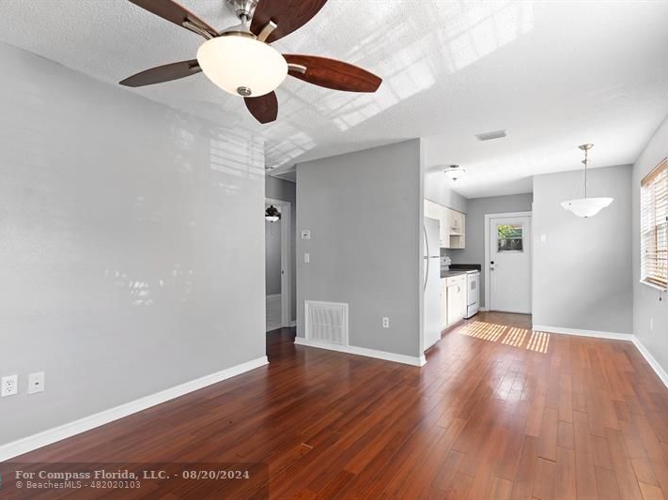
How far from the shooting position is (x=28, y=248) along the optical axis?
228cm

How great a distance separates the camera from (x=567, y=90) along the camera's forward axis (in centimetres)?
272

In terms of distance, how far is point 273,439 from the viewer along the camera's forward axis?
2.34 meters

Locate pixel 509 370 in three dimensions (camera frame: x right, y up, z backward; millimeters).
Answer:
(1832, -1252, -3663)

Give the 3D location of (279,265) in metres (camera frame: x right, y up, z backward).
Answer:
(-1.49, -0.41, -9.78)

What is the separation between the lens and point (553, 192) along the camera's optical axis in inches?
215

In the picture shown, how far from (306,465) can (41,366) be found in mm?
1827

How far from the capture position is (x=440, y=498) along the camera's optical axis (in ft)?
5.77

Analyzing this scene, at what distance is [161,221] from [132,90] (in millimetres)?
1046

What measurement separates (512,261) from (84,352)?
7.11 m

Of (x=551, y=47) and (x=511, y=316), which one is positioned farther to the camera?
(x=511, y=316)

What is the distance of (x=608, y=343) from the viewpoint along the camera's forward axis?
4.70 m

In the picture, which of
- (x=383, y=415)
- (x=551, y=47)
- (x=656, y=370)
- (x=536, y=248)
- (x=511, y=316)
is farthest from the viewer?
(x=511, y=316)

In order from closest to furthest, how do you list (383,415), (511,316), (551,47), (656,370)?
(551,47) < (383,415) < (656,370) < (511,316)

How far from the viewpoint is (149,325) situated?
9.54 ft

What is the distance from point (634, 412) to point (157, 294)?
3876mm

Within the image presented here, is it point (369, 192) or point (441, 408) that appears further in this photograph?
point (369, 192)

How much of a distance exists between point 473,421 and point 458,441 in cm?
33

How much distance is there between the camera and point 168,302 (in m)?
3.04

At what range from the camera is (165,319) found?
3.02 meters

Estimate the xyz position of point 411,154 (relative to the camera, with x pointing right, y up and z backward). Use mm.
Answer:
(864, 1069, -3946)

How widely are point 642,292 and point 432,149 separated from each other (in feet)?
10.3

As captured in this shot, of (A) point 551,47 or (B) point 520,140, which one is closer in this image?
(A) point 551,47
